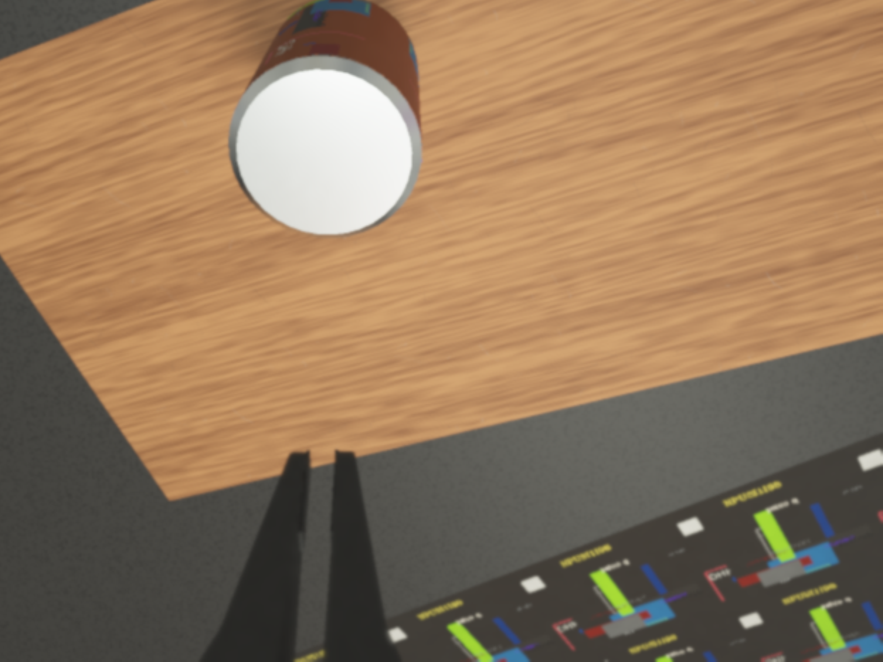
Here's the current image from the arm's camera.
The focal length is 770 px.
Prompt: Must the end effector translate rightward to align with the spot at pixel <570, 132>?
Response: Yes.

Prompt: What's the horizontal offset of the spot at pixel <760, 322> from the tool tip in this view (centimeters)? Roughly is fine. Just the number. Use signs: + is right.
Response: 24

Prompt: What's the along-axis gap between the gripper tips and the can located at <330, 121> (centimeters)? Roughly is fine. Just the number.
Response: 17

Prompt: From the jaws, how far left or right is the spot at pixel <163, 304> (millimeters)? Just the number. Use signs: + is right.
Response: -116

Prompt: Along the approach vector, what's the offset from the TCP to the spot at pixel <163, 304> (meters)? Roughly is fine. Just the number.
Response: 0.29

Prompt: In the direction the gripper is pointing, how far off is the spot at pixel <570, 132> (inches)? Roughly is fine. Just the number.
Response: 11

